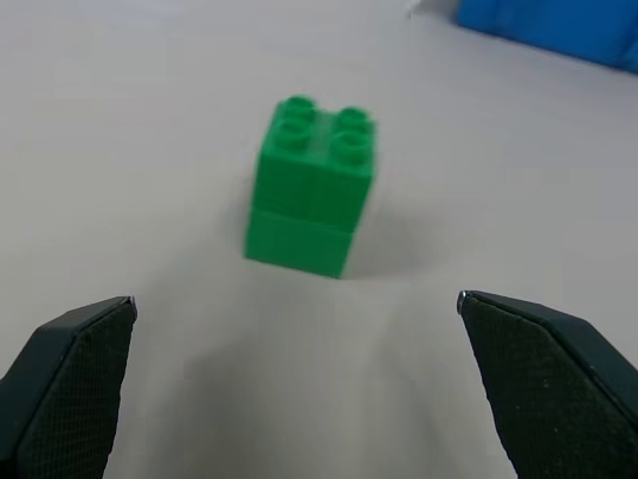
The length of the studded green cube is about 2.0 in.
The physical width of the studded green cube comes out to 1.2 in.
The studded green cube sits 5.1 in from the camera.
